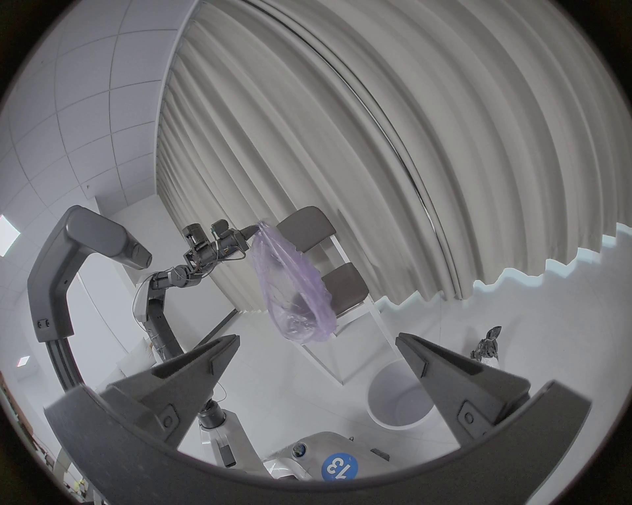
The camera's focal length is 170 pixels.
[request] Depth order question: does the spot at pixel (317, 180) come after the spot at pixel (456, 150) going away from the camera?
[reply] yep
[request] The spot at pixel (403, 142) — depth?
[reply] The depth is 51.0 centimeters.
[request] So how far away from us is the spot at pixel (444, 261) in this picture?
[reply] The depth is 66.5 centimeters.
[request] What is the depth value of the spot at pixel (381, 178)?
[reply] Depth: 68.0 centimeters.
